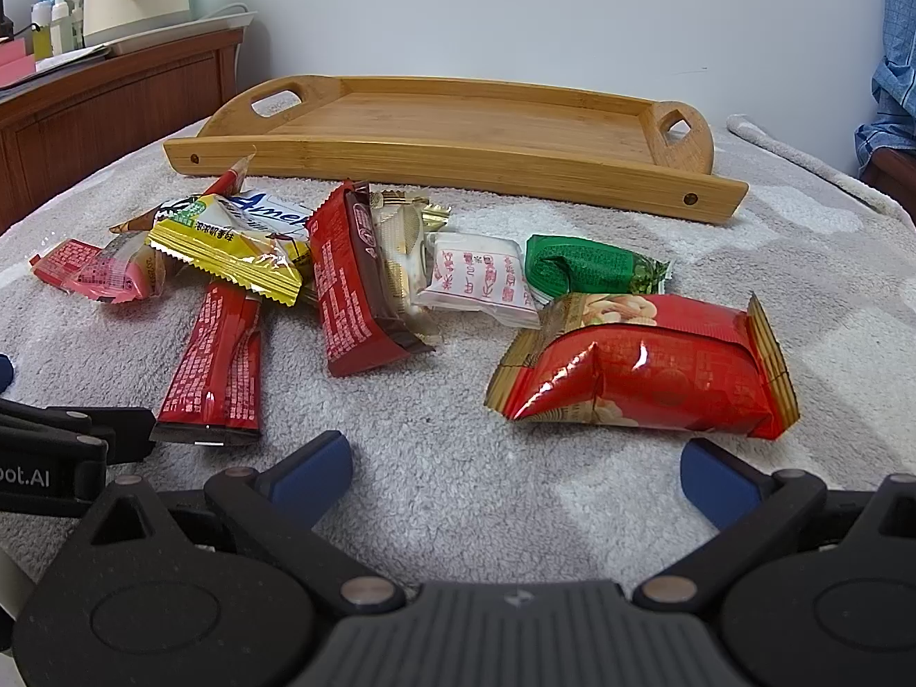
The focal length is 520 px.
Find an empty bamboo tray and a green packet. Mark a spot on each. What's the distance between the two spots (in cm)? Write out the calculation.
Empty bamboo tray: at (456, 155), depth ≈ 27.5 cm
Green packet: at (588, 266), depth ≈ 19.4 cm
Gap in the image plane ≈ 9.3 cm
Depth gap = 27.5 - 19.4 = 8.1 cm
Total distance = √(gap in the image plane² + depth gap²) = √(9.3² + 8.1²) = 12.3 cm
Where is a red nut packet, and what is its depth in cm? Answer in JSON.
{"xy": [652, 372], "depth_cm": 14.3}
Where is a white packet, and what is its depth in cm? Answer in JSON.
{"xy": [481, 282], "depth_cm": 18.7}
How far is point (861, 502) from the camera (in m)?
0.075
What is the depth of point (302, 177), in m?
0.294
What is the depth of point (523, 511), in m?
0.140
